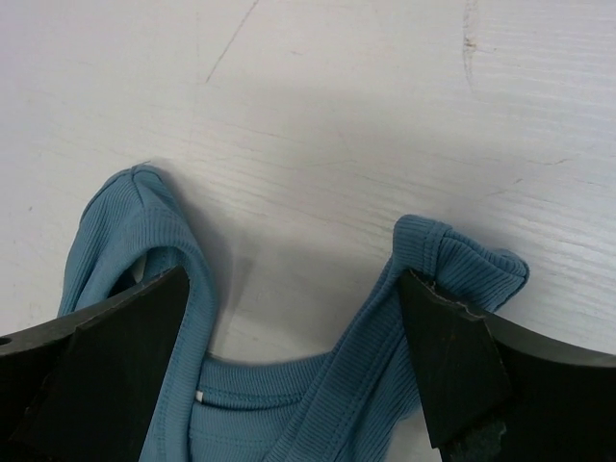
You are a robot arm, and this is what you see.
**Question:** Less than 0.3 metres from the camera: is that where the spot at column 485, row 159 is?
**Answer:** yes

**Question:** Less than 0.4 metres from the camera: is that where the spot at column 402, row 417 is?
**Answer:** yes

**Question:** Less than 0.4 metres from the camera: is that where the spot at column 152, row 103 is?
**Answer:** yes

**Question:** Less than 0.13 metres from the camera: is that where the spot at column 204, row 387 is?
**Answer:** no

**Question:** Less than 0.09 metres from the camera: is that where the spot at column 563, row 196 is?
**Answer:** no

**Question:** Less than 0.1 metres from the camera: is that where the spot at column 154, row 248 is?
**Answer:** no

